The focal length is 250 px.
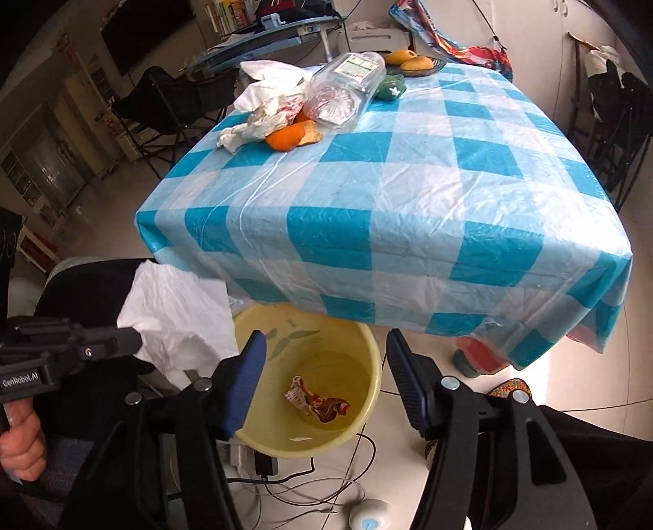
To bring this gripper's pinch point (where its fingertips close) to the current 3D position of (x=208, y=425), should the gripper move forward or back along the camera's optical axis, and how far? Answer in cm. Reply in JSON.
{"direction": "back", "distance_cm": 7.1}

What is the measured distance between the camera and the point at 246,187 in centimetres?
19.0

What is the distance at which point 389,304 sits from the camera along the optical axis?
220mm

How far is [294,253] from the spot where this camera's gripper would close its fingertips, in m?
0.081

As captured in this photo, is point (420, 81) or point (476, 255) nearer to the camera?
point (476, 255)

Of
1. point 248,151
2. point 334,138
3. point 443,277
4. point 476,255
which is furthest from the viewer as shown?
point 248,151

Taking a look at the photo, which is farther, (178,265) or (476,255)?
(178,265)

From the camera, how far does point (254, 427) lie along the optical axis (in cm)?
28.4

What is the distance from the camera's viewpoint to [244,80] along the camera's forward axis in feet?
3.858

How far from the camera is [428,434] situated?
0.061 meters

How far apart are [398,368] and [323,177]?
0.140 metres

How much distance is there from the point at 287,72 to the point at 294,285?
0.871 feet

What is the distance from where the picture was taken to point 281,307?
353 mm

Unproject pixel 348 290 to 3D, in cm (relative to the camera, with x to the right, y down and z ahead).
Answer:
(1.9, 1.4, 21.7)

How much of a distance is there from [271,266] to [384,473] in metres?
0.456

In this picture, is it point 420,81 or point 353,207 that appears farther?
point 420,81

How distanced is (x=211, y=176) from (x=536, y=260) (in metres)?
0.285

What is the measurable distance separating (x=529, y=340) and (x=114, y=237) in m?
1.903

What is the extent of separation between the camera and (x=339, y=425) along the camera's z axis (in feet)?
1.329

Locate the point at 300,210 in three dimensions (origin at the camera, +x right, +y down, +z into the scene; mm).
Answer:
(-17, -41, 159)

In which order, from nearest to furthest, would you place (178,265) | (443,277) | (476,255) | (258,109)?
(476,255) < (443,277) < (258,109) < (178,265)

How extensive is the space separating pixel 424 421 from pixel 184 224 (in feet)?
0.749

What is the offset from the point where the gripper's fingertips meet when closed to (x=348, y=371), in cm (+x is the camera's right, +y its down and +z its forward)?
(4.3, 16.4, 35.9)

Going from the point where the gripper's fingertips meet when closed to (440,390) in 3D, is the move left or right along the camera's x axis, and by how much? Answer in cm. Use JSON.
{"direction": "right", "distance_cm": 3.7}

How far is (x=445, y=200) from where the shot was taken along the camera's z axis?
136 mm

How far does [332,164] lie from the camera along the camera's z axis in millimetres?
184

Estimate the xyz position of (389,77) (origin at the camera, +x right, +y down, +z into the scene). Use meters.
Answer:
(0.081, -0.250, 0.240)
